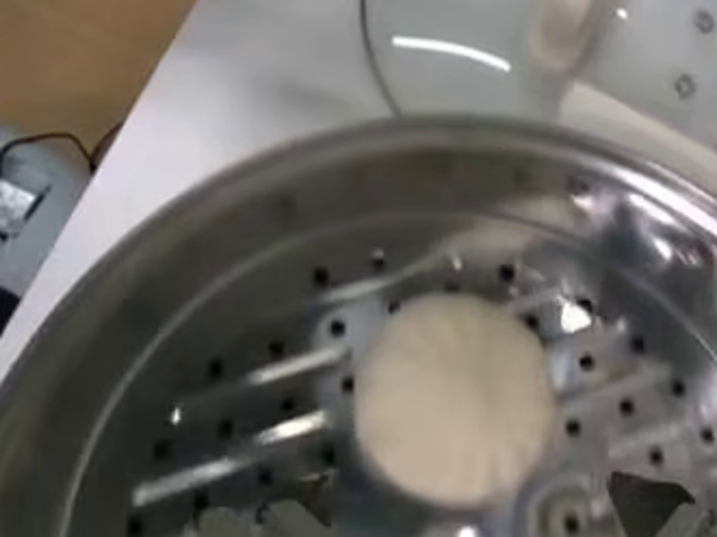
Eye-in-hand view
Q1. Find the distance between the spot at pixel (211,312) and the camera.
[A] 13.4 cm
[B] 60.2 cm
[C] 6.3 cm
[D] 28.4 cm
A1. D

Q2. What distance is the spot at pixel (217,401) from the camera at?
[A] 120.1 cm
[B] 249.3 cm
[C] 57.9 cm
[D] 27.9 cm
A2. D

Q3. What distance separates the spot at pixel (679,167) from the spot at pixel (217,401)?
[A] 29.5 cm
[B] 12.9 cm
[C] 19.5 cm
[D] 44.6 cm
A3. C

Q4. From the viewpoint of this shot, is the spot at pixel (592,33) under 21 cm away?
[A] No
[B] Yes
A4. A

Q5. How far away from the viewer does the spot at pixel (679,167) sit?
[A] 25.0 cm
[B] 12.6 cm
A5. A

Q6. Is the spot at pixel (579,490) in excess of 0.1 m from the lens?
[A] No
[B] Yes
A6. B

